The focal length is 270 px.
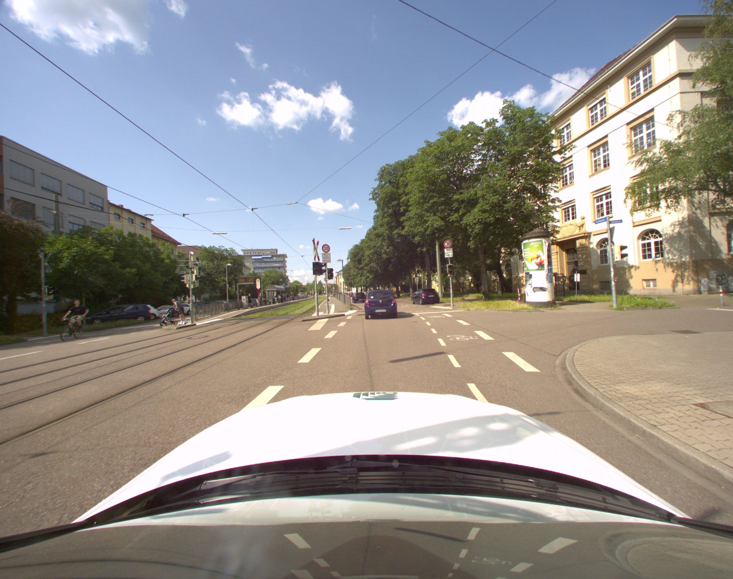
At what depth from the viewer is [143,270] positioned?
28.6 meters

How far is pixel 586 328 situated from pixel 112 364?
44.2 ft

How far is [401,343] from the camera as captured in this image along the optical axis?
776 cm

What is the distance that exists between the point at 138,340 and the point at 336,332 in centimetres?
795

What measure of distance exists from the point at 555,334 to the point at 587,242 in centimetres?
2254

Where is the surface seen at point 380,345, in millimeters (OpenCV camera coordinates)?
(257, 1569, 7628)

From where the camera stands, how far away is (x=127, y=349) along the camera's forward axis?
8.64 meters

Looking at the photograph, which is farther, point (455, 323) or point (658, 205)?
point (658, 205)

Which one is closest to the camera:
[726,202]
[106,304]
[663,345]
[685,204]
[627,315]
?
[663,345]

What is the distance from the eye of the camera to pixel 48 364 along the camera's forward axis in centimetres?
713

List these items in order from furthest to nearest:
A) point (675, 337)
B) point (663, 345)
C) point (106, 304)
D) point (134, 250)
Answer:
point (134, 250) → point (106, 304) → point (675, 337) → point (663, 345)

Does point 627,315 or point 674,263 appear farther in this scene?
point 674,263

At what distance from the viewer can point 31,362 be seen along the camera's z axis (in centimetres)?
740

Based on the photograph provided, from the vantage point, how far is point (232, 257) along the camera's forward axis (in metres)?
59.7

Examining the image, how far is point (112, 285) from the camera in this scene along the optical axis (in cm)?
2189

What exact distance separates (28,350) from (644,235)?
41.5m

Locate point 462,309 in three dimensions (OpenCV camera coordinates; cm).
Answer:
(572, 134, 1726)

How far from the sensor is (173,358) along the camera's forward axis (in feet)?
22.6

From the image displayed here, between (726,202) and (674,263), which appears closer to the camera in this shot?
(726,202)

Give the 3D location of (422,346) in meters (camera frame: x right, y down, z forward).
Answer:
(1.37, 1.54, 7.32)

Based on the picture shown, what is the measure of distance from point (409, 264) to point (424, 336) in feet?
107

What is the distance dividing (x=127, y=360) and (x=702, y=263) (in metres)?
30.4

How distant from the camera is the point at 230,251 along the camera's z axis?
5847 centimetres
